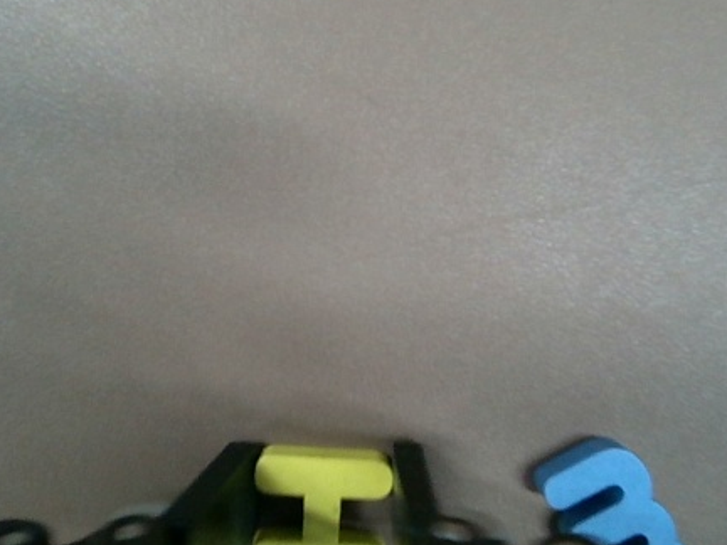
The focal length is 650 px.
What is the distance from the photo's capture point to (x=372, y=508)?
0.513ft

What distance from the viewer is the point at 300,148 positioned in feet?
0.48

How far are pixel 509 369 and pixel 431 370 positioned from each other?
18 mm

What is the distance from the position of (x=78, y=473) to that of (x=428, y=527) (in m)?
0.09

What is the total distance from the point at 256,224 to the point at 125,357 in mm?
43

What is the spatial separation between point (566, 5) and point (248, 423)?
12.0 centimetres

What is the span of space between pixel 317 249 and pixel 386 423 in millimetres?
44

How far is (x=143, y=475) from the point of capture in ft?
0.51

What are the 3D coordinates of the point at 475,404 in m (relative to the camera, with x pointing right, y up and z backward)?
(0.026, -0.031, -0.155)

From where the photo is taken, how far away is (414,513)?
12.8cm

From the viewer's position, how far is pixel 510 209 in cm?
14.9

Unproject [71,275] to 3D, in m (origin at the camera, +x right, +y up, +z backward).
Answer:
(-0.066, -0.001, -0.148)

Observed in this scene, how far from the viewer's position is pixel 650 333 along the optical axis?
15.5cm

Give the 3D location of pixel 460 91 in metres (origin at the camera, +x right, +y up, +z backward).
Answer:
(0.022, 0.041, -0.145)

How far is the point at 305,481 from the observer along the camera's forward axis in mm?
147

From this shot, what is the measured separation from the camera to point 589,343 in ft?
0.51

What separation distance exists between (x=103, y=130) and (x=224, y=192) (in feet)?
0.10

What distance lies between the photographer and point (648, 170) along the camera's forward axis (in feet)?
0.49
